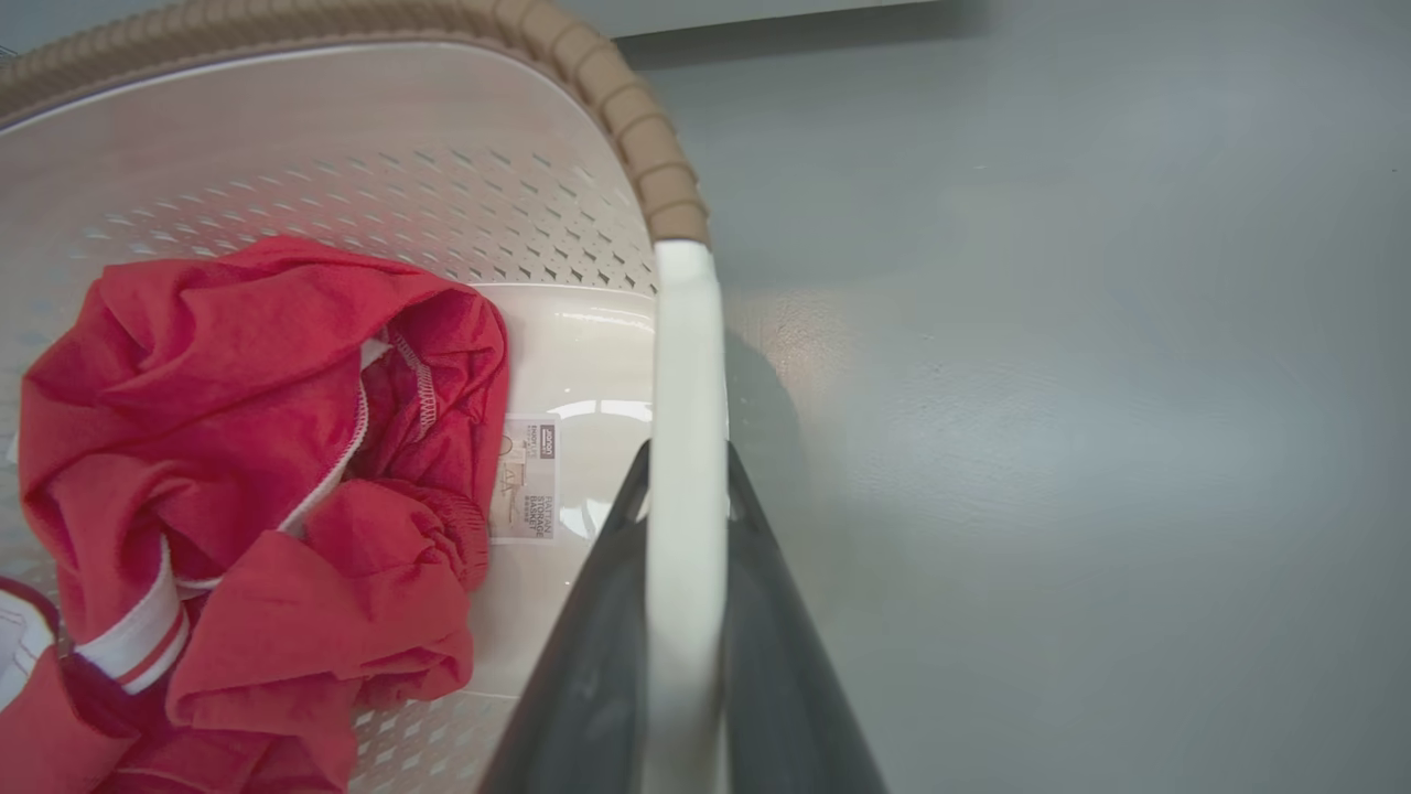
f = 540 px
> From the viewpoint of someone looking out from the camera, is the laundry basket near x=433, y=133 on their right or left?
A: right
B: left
B
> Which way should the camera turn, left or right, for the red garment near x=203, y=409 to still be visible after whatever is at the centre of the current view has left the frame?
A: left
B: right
A
